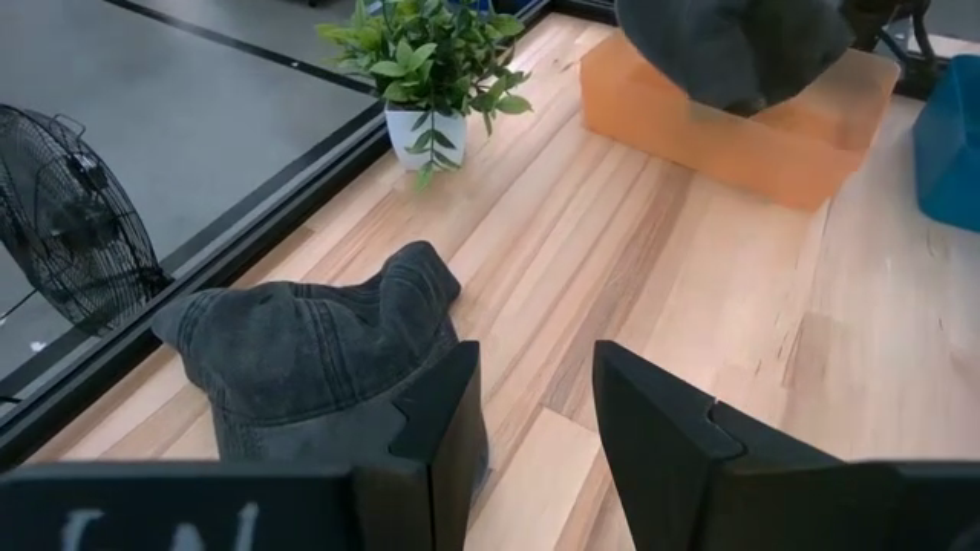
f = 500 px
### What's the forward offset of the orange tray at (x=784, y=153) from the fingertips along the tool axis?
Roughly 31.3 cm

### What's the forward offset of the dark grey hat at (x=743, y=51) from the fingertips along the tool axis?
Roughly 31.9 cm

### Q: in the tool frame, how should the end effector translate to align with the dark grey hat at (x=743, y=51)?
Right by 18.0 cm and up by 9.2 cm

